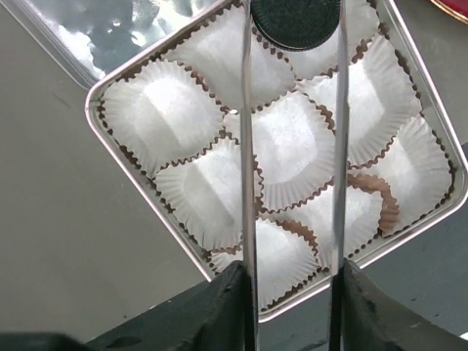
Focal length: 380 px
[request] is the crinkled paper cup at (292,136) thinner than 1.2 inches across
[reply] no
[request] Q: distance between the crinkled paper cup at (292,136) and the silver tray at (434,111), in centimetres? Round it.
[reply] Somewhere around 9 centimetres.
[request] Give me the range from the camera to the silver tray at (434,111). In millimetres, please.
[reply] 241 millimetres.
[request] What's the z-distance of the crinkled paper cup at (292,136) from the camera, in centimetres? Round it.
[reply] Estimated at 25 centimetres.
